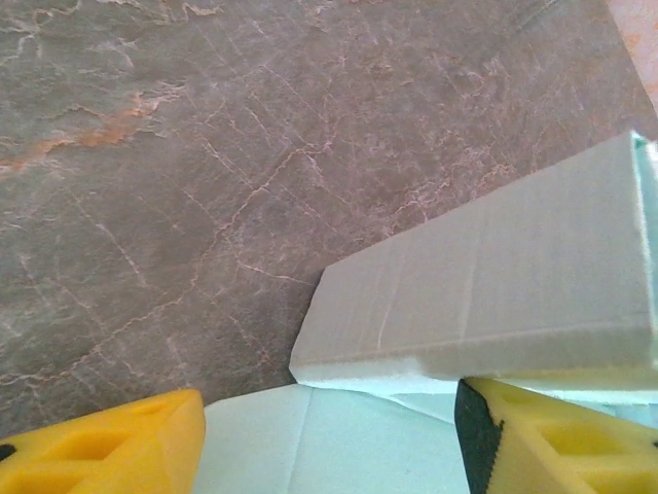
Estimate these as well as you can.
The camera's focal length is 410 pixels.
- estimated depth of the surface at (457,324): 0.081 meters
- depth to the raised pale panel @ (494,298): 0.076 meters
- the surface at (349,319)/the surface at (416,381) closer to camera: the surface at (416,381)
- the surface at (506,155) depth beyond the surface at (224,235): 0.117 meters
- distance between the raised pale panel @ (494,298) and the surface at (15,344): 0.109 meters
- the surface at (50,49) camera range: 0.119 meters
